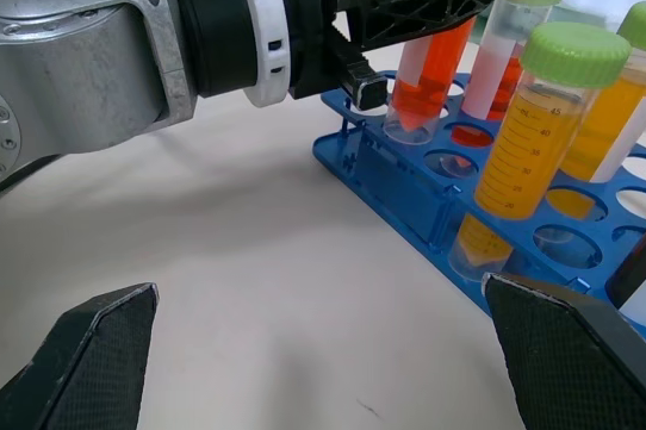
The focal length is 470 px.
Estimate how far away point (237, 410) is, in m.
0.180
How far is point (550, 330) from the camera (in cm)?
7.7
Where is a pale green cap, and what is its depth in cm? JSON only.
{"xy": [572, 55], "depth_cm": 16.5}
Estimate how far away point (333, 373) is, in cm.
19.4
